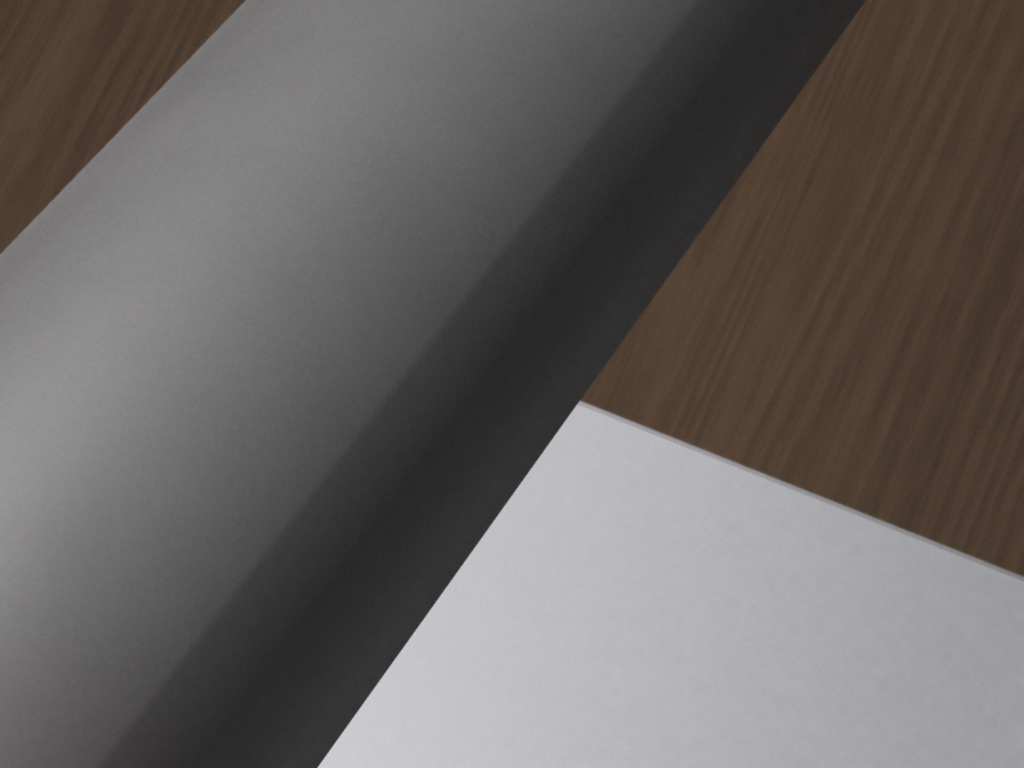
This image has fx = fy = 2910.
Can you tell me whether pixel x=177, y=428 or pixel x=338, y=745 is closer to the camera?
pixel x=177, y=428

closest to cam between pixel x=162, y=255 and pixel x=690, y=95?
pixel x=162, y=255

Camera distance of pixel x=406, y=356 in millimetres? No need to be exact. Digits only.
360

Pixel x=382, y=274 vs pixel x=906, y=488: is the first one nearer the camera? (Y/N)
Y.

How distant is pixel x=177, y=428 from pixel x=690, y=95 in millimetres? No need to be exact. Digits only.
108

